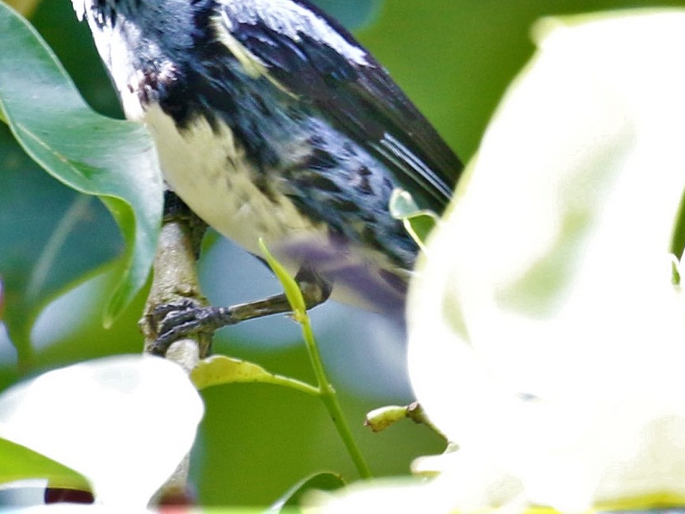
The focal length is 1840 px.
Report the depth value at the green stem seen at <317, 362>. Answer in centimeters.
32 cm
